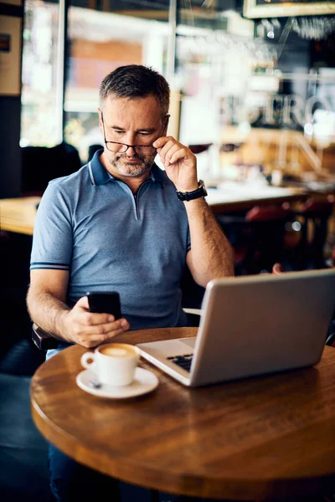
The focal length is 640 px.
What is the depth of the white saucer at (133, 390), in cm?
129.6
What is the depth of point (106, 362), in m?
1.279
